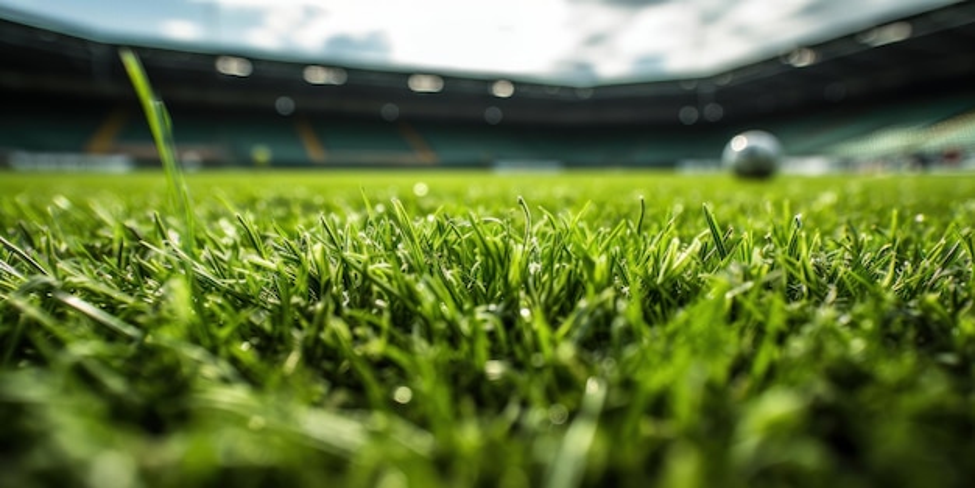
For the point at (469, 378) versus the soccer ball @ (753, 155), the deeper object is the soccer ball @ (753, 155).
The point at (183, 367) is at a depth of 36.4 centimetres.
The distance between the lens and the point at (165, 409) is 34.9 centimetres.
The estimated depth of the point at (491, 378) from the camera is 36.7 centimetres.
The vector from the point at (469, 378) to the soccer ball @ (753, 155) has a length of 221.1 centimetres.
A string stretched from the point at (165, 409) to the point at (183, 367) would measure 2.5 centimetres.
